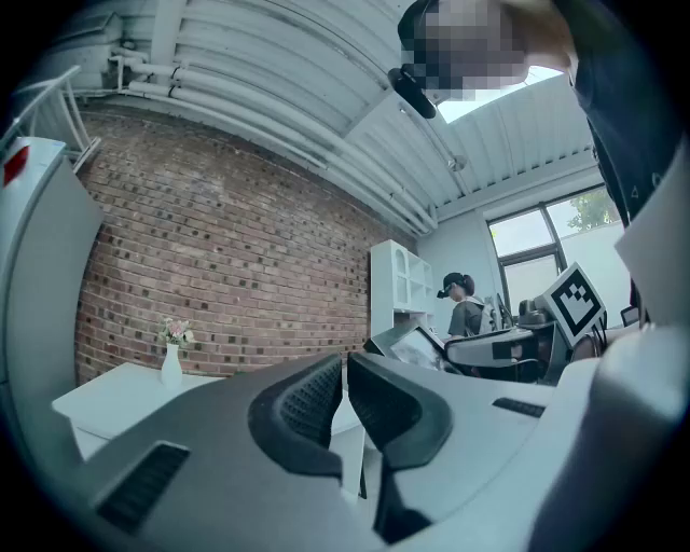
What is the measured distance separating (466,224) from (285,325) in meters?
3.01

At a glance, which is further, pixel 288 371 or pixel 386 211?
pixel 386 211

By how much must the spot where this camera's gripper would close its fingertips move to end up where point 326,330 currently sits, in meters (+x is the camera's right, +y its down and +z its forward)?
(-0.180, 0.409, 1.205)

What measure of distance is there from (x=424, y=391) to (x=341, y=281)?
147.5cm

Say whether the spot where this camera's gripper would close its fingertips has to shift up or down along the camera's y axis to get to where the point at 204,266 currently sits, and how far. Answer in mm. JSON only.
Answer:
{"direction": "up", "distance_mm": 105}

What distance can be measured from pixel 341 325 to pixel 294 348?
46.8 cm

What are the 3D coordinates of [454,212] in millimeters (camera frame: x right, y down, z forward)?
(1868, -1084, 2439)

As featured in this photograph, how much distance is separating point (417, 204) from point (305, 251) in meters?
1.68

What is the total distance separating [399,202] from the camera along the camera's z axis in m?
2.06

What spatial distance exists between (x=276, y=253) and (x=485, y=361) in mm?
1255

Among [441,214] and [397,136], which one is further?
[441,214]

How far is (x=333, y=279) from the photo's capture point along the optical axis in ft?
4.82

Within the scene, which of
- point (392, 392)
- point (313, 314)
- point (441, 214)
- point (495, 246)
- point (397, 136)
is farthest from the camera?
point (441, 214)

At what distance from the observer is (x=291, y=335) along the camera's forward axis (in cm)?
111.3

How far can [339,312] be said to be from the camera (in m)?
1.44

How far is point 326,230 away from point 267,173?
746 mm

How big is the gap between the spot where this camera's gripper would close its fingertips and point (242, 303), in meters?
1.08

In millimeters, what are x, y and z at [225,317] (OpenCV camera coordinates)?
(-742, 261, 852)

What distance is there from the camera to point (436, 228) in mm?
2516

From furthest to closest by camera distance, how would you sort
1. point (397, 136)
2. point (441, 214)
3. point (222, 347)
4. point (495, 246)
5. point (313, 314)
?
point (441, 214), point (495, 246), point (397, 136), point (313, 314), point (222, 347)

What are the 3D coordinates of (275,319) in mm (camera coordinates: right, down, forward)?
(-497, 311, 1063)

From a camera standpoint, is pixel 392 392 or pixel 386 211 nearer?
pixel 392 392

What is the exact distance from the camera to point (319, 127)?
1.10 meters

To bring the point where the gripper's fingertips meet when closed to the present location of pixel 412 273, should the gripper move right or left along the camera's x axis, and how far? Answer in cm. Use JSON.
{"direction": "right", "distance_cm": 81.4}

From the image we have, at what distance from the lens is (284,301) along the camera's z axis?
1.13m

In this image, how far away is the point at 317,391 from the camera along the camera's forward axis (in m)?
0.07

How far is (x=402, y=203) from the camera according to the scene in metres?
2.09
